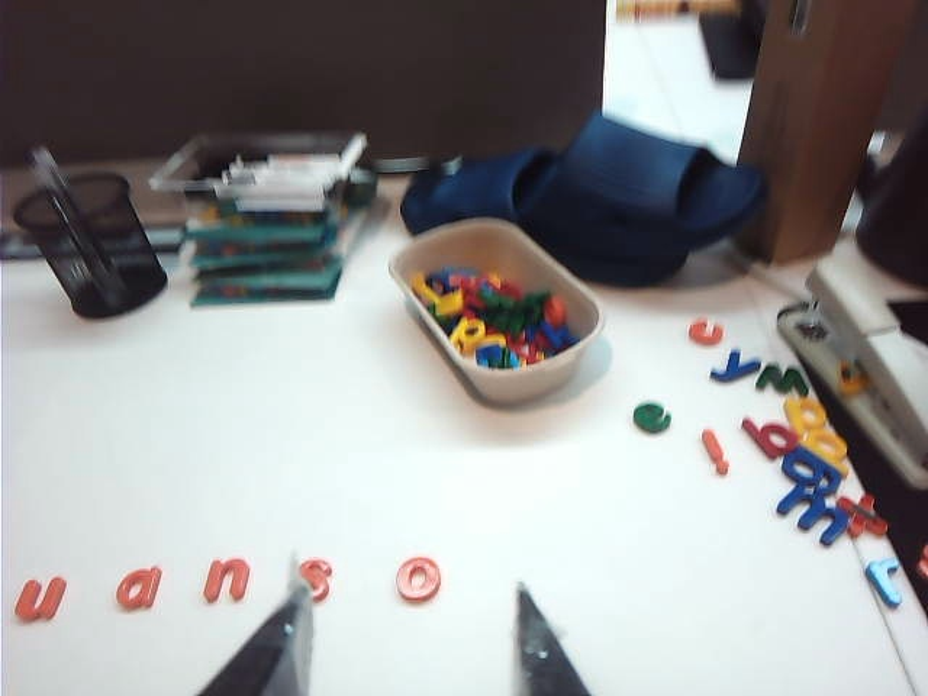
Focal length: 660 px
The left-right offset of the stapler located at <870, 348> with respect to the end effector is 9.6 inches right.
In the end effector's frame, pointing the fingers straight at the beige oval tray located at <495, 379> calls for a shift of 0.7 inches right and 6.2 inches down.
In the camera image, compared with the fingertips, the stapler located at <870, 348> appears higher.
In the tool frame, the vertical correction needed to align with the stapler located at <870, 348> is 5.1 inches down.
